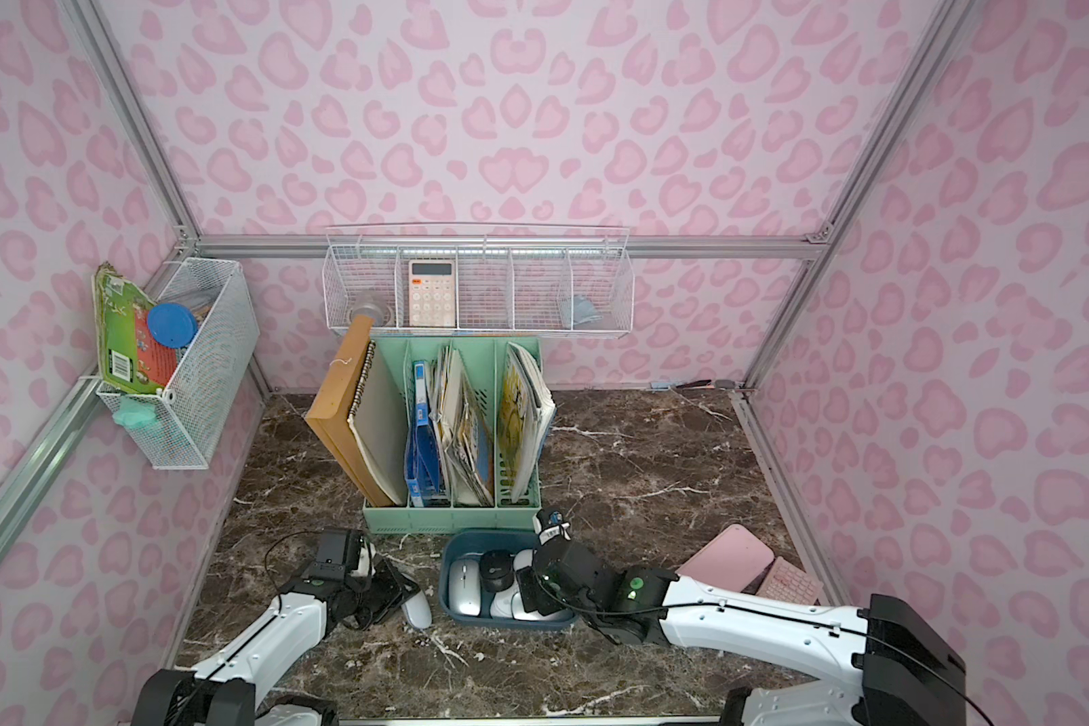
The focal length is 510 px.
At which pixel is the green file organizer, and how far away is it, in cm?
(475, 444), 93.7 cm
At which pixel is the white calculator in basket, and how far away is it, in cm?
(432, 282), 95.3 cm
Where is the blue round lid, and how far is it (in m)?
(174, 327), 0.760 m
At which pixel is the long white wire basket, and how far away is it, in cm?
(460, 278), 100.5 cm
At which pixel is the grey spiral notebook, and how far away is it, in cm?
(379, 436), 85.8 cm
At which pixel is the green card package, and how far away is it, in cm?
(128, 354), 70.7 cm
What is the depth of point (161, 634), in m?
0.890
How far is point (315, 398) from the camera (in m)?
0.759
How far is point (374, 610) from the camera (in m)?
0.779
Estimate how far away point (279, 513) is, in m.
1.020
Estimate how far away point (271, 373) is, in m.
1.242
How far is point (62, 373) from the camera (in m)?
0.687
